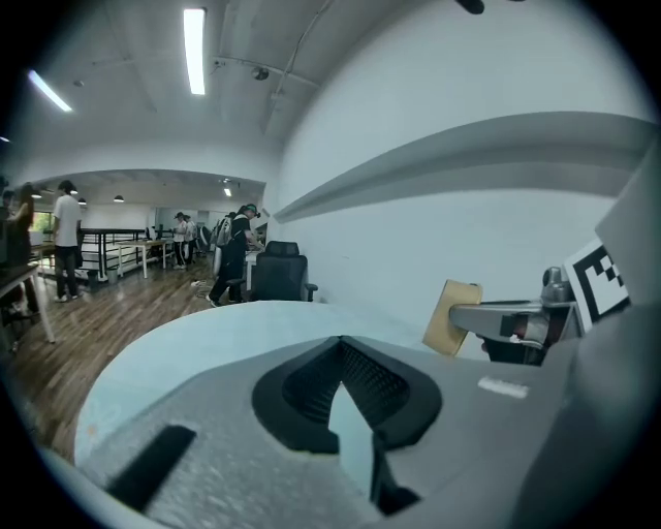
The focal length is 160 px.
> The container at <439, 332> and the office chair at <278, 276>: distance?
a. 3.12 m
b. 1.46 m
b. 1.46 m
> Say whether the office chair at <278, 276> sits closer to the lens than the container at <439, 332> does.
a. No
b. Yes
a. No
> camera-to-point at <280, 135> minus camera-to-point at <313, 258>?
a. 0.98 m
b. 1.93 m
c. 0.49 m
a. 0.98 m
